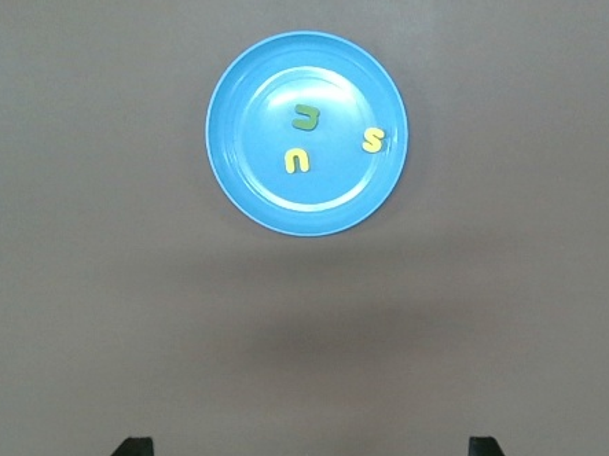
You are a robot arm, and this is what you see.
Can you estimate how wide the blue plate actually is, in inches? Roughly 7.7 inches.
